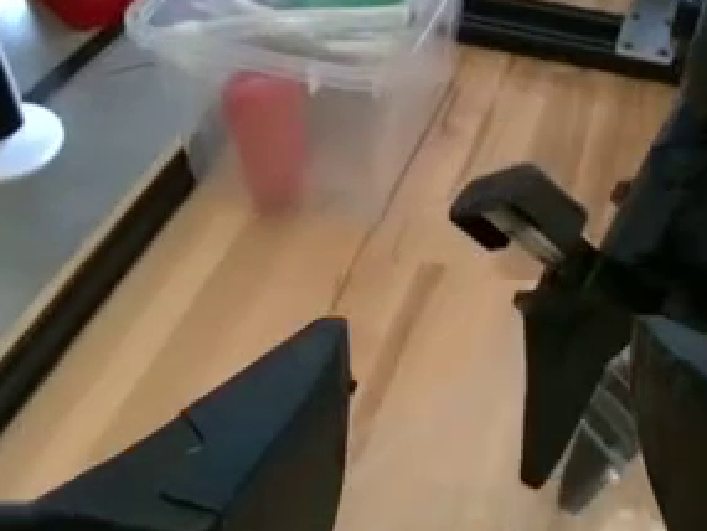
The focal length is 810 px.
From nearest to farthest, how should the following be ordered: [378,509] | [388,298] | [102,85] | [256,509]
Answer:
[256,509] < [378,509] < [388,298] < [102,85]

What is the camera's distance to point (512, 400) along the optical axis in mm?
481

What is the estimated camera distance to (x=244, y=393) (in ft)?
0.27

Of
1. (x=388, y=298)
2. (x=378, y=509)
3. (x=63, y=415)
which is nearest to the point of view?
(x=378, y=509)

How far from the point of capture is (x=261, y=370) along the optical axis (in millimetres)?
88

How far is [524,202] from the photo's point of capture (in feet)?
0.96

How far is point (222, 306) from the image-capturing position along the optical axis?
1.771 ft

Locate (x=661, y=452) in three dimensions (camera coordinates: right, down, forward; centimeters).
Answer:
(3.6, 2.2, 9.4)

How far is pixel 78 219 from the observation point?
180.6 centimetres

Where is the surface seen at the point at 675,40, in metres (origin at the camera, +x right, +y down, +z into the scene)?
(0.286, -0.199, 0.683)

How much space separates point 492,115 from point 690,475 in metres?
0.61

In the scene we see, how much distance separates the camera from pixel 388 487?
447 millimetres

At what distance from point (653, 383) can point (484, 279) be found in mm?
456

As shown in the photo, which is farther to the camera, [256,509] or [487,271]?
[487,271]

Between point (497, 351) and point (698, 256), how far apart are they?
0.722 ft

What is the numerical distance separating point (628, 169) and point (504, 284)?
163 millimetres

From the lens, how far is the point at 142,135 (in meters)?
2.02

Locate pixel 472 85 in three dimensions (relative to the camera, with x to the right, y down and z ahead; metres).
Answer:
(0.107, -0.161, 0.703)

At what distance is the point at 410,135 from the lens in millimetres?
600

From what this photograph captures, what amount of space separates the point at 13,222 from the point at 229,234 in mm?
1388

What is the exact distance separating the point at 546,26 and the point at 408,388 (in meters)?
0.42

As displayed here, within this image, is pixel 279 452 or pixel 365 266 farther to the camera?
pixel 365 266

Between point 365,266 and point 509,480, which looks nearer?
point 509,480
